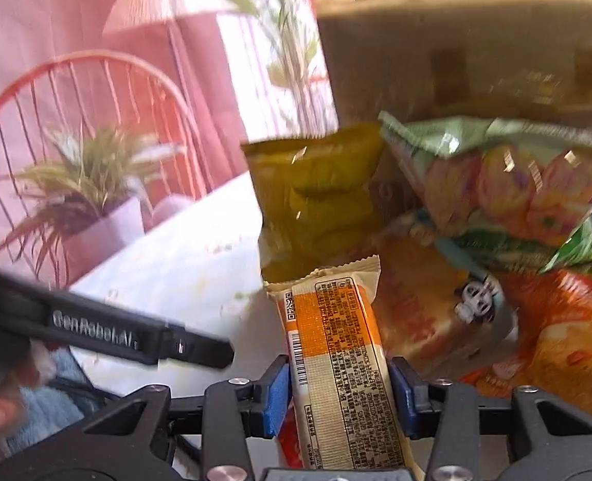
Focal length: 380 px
Query: At which pixel can you see a potted plant, and how far away, in cm?
Result: (80, 188), 50cm
Query: Determine the additional camera distance of the point at (249, 73) over the orange-and-cream snack bar at pixel (336, 359). In cm, please. A rough figure will do.
Result: Approximately 57cm.
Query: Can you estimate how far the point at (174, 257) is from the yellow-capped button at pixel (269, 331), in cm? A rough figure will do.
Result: Yellow-capped button not found.
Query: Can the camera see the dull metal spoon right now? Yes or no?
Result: No.
